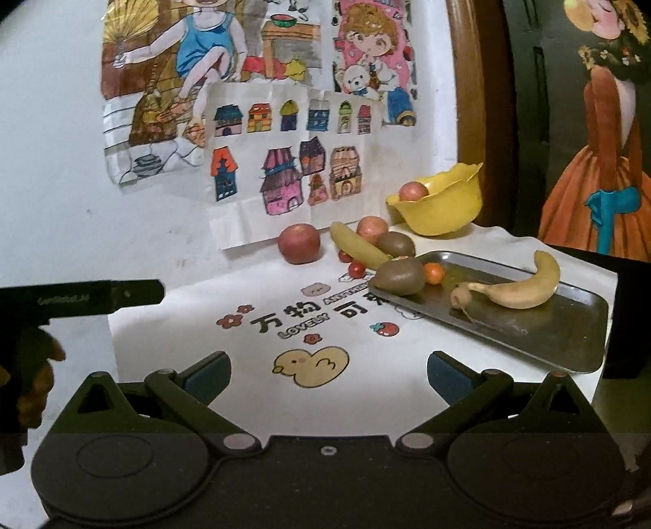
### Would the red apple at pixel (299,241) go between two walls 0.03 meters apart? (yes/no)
no

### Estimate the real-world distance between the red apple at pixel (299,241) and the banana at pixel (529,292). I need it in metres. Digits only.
0.336

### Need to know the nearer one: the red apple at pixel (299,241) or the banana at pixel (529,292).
banana

